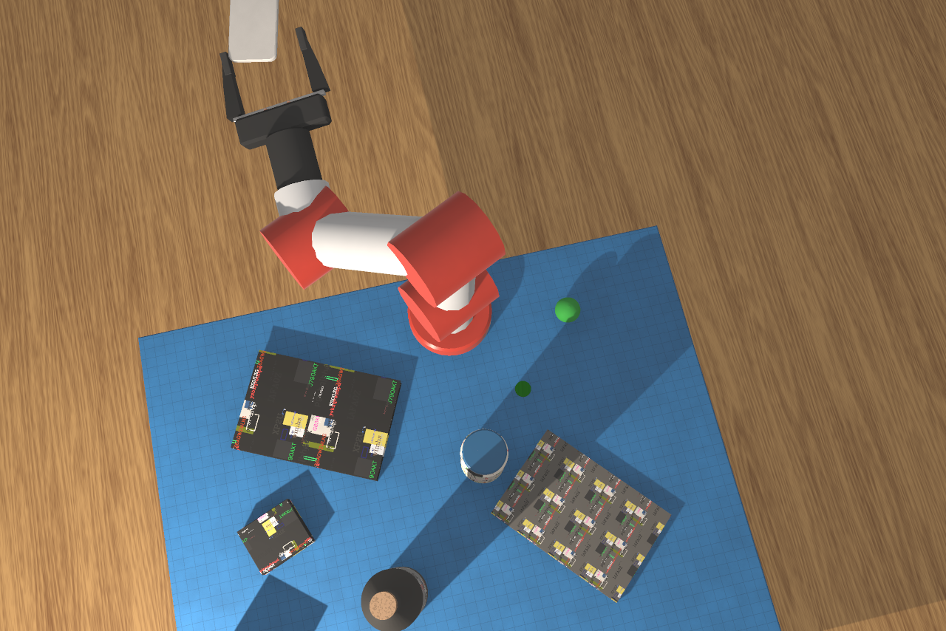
Say the depth of the bottle at x=394, y=598. Report lengths in feet. Format: JSON
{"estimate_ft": 3.2}

Depth estimate for the box at x=276, y=536, please. Report lengths in feet. Format: JSON
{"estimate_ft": 4.1}

How far away does the coin at x=522, y=389 sit from the point where this was shot? Report lengths in feet. Format: JSON
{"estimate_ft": 4.4}

Check which of the point at x=607, y=12 and the ball at x=567, y=309 is farther from the camera. Format: JSON
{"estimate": "point at x=607, y=12"}

What's the camera depth reading for the point at x=418, y=322? Report lengths in feet. Format: JSON
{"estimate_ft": 4.4}

Between the point at x=20, y=21 and the point at x=403, y=298, which is at greater depth? Format: JSON
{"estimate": "point at x=20, y=21"}

